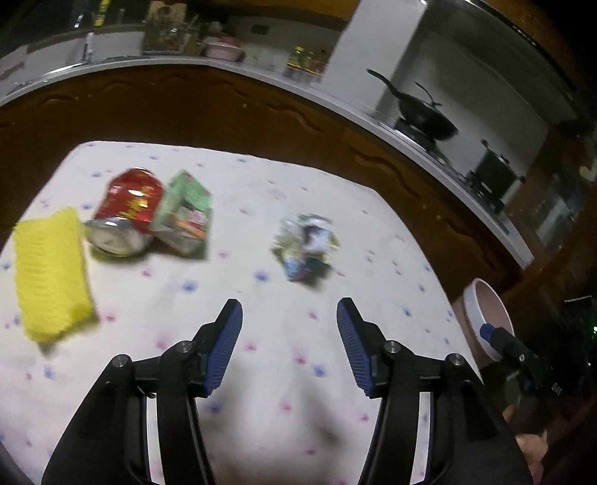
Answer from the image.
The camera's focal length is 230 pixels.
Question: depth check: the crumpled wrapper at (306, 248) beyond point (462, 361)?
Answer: yep

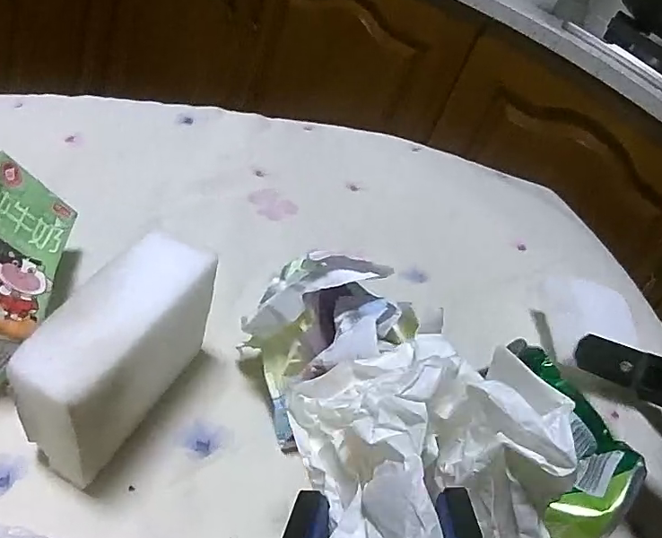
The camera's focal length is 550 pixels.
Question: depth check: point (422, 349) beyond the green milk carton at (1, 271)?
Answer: nope

